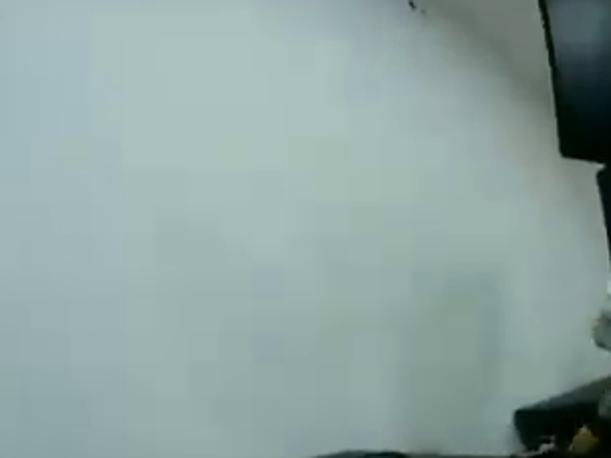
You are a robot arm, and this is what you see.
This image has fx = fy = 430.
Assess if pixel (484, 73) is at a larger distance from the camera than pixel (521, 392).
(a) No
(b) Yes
(b)
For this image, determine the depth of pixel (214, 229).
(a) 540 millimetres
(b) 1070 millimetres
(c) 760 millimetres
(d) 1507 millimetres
(c)
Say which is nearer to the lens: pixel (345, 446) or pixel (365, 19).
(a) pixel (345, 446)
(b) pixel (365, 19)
(a)
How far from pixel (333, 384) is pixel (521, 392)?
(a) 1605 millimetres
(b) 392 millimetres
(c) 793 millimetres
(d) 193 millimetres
(c)
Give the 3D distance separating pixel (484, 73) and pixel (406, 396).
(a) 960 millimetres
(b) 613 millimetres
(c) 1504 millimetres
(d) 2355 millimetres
(c)
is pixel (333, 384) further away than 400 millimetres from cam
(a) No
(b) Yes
(b)
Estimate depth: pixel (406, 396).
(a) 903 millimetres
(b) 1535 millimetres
(a)
